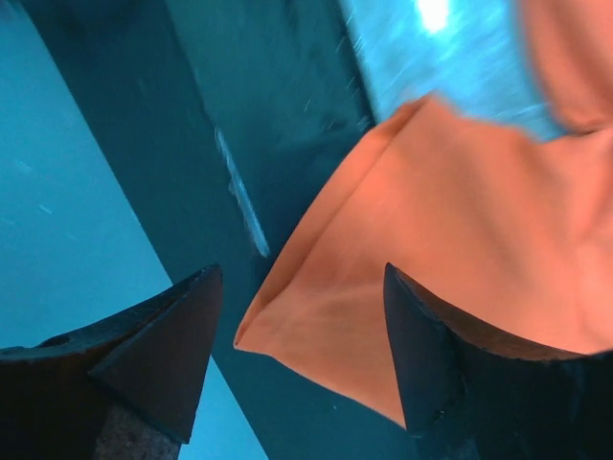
Centering the tool tip on the orange cloth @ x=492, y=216 calls for a sideways translation of 0.08m right.
The remaining forward travel before the fingers are even with the orange cloth is 0.03m.
